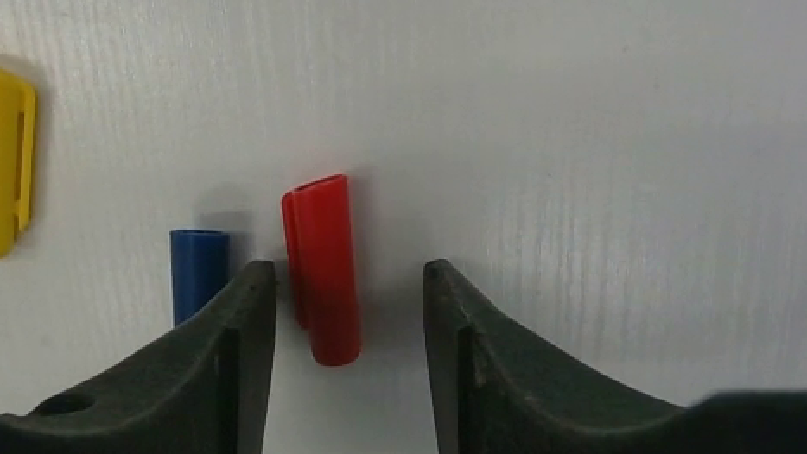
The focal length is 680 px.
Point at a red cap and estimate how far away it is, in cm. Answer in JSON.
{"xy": [313, 209], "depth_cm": 13.9}
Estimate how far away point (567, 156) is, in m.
0.142
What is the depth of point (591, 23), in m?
0.134
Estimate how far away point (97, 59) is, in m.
0.139
